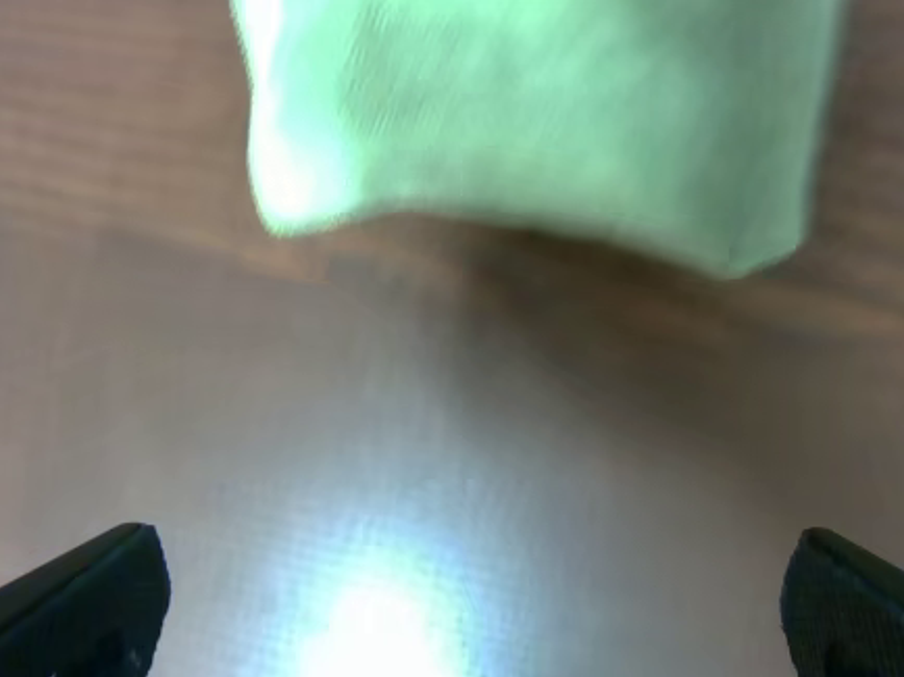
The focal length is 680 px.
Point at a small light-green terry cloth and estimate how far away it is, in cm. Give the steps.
Location: (571, 90)
Opposite edges: (253, 111), (821, 111)
Size in pixels = 821 - 253 = 568 px
Real size ≈ 16.6 cm
Distance from the camera = focal length · real size / size in pixels = 680 · 16.6 / 568 = 19.9 cm
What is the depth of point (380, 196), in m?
0.20
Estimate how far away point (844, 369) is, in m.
0.20
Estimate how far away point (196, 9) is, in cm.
22.8
